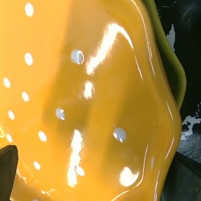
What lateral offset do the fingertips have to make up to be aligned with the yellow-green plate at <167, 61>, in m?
From here, 0.041 m to the right.
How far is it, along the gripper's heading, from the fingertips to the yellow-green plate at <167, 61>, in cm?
The yellow-green plate at <167, 61> is 1.8 cm ahead.
